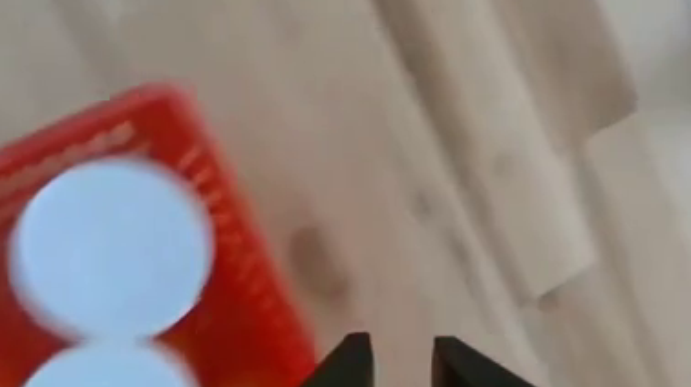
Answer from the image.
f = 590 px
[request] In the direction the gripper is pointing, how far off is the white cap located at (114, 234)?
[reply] 40mm.
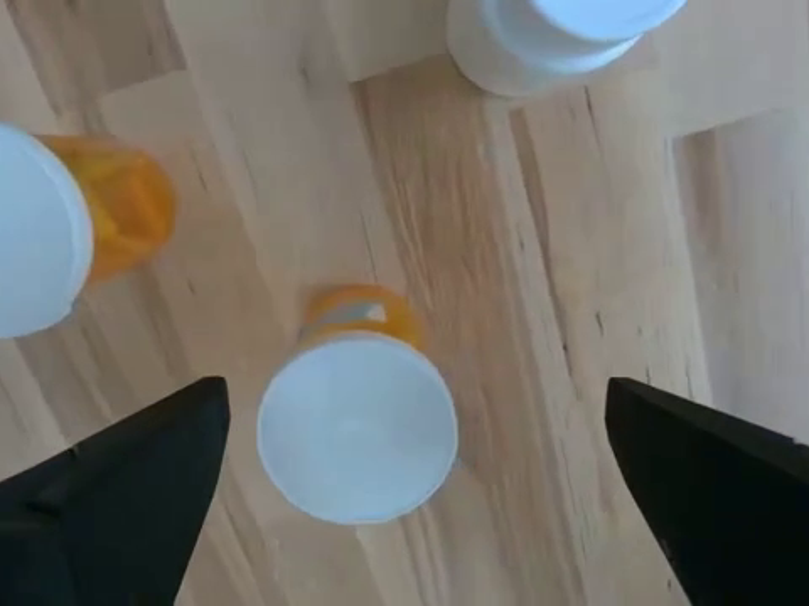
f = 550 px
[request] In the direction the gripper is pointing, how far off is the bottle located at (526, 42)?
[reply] 22mm.
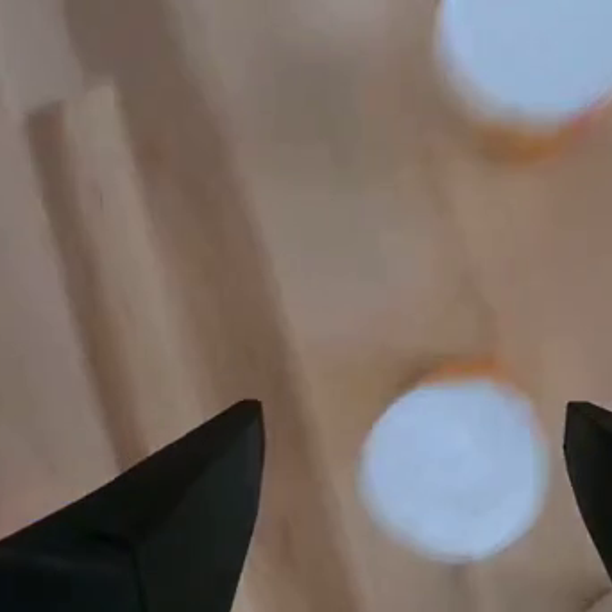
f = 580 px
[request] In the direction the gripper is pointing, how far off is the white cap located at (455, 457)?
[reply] 24mm.
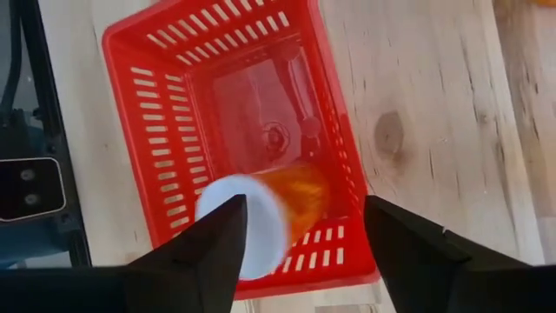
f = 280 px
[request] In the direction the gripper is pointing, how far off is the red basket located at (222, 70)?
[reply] 99mm.
